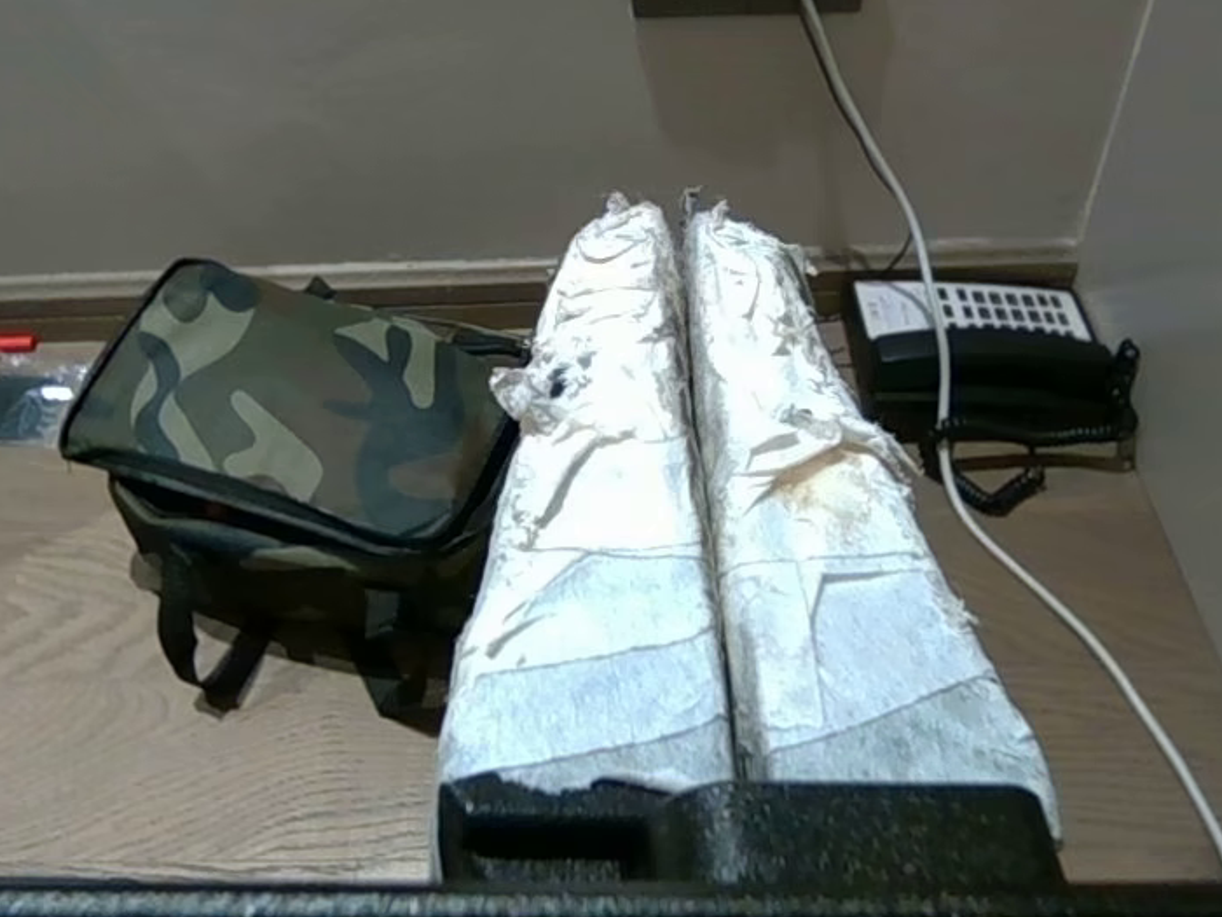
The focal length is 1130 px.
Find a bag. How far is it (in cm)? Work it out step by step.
Position in the image: (297, 418)
Endpoints: (210, 706), (331, 294)
Apparent span = sqrt((331 - 210)^2 + (706 - 294)^2) = 429 px
Actual span ≈ 31.8 cm
Depth = focal length * actual span / apparent span = 1130 * 31.8 / 429 = 83.8 cm
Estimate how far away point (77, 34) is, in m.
0.90
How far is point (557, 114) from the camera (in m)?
0.95
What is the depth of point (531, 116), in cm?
95.8
